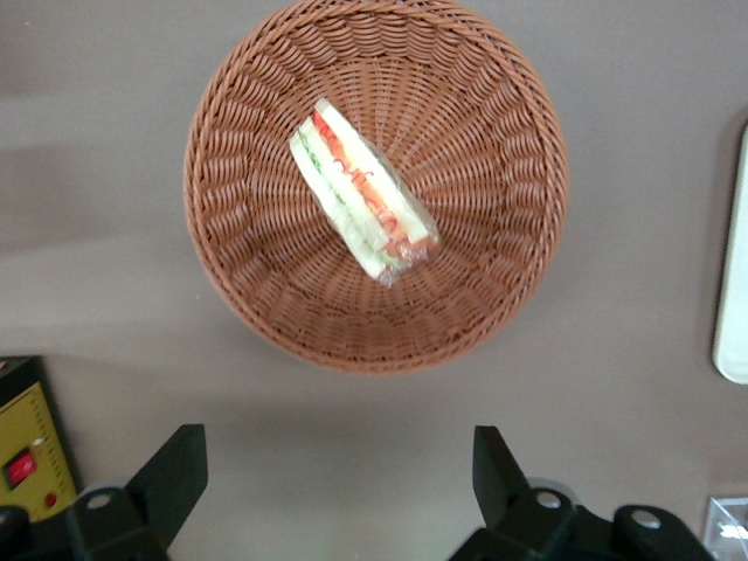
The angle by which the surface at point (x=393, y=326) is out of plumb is 35°.
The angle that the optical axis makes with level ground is 72°.
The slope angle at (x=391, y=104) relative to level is 7°.
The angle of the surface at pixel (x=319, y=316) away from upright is 33°.
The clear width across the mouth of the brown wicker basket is 274 mm.
